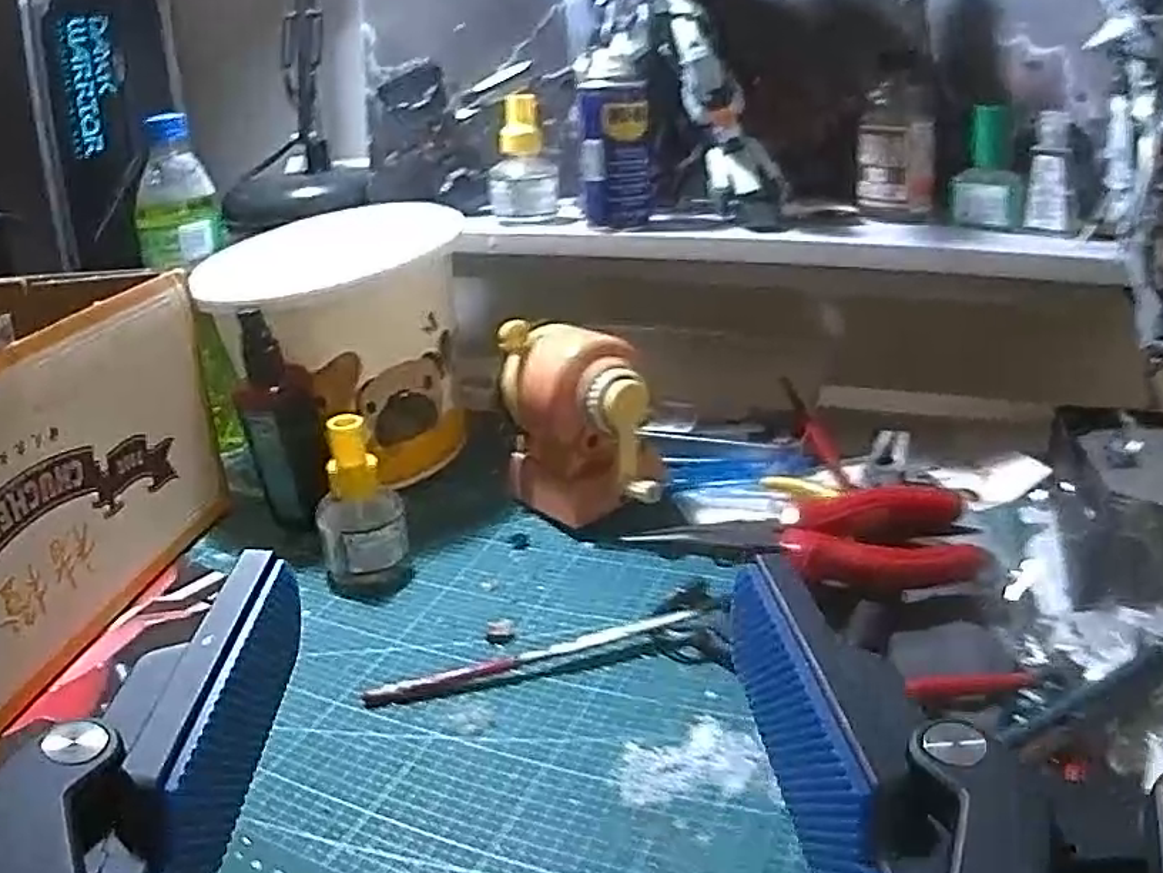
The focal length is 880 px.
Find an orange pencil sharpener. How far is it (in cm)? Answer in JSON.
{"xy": [583, 428], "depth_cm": 46.5}
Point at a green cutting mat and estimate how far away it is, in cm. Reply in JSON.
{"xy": [519, 856], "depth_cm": 26.7}
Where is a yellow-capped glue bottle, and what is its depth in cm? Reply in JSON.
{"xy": [362, 514], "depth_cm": 43.9}
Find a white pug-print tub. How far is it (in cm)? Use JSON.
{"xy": [348, 343], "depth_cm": 48.8}
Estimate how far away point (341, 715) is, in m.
0.346
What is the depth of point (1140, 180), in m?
0.341
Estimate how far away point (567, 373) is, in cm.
46.3
